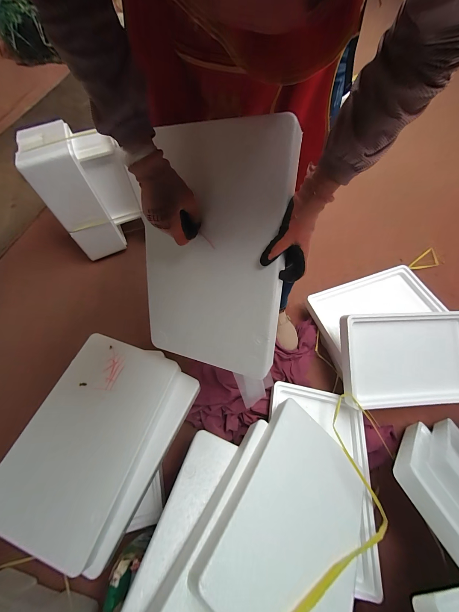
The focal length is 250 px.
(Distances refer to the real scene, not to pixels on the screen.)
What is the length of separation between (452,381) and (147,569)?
1019mm

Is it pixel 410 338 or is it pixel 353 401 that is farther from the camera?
pixel 410 338

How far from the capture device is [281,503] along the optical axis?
1.753 ft

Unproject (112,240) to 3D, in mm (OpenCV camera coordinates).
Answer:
(-537, -300, 1125)

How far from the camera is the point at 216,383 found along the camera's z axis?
0.85 metres

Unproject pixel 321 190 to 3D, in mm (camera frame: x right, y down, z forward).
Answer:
(135, -170, 362)

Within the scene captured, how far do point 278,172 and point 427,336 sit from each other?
0.90 metres

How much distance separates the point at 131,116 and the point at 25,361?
4.734ft

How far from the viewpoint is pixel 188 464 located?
600 millimetres

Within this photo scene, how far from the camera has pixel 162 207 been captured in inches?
15.21

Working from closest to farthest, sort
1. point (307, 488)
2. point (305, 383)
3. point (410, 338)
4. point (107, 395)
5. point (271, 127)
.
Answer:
point (271, 127)
point (307, 488)
point (107, 395)
point (305, 383)
point (410, 338)

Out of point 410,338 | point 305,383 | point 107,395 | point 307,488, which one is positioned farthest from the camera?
point 410,338

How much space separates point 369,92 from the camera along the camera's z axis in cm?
30.5

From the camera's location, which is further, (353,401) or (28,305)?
(28,305)

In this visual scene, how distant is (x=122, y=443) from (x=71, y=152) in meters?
0.94

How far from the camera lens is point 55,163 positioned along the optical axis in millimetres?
830

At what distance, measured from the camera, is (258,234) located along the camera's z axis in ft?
1.41

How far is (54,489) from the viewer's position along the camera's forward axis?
0.57 m

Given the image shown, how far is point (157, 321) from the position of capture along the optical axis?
1.901ft

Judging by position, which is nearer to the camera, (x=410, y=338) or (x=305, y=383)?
(x=305, y=383)

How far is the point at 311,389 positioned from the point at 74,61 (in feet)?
3.06

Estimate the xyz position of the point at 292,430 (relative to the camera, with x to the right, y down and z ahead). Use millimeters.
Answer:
(169, 332, 656)

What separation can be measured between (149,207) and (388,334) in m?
1.03
